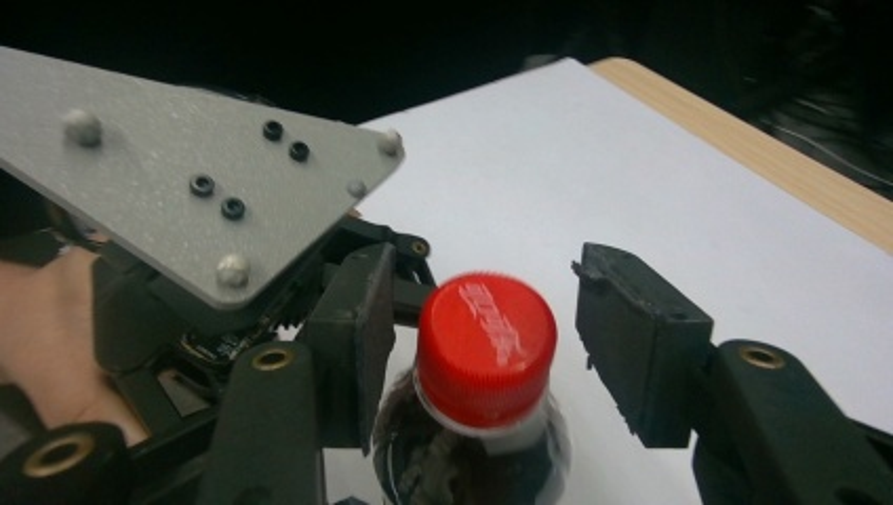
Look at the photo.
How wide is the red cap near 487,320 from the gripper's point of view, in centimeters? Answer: About 2.5 cm.
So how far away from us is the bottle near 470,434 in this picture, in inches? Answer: About 3.6 in.
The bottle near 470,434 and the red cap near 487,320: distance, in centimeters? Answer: About 2.5 cm.
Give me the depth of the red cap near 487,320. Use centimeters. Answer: About 8.6 cm.
